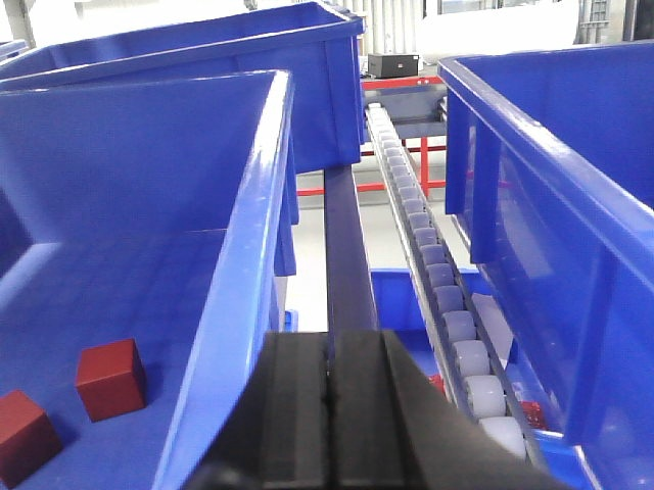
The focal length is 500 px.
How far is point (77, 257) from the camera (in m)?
0.547
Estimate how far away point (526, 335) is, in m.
0.369
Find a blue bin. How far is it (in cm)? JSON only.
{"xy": [240, 265], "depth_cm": 18.6}
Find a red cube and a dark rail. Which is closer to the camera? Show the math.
Red cube: at (110, 379), depth ~ 32.1 cm
Dark rail: at (348, 235), depth ~ 51.3 cm
Comparison: 32.1 < 51.3
Answer: red cube
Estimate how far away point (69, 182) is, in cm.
54.3
